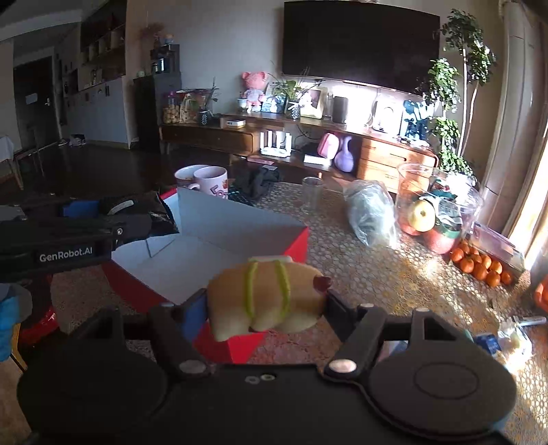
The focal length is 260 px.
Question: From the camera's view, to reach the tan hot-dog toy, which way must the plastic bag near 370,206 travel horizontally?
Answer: Left

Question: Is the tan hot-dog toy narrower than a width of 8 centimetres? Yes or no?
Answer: Yes

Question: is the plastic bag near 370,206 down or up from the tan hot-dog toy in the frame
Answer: Up

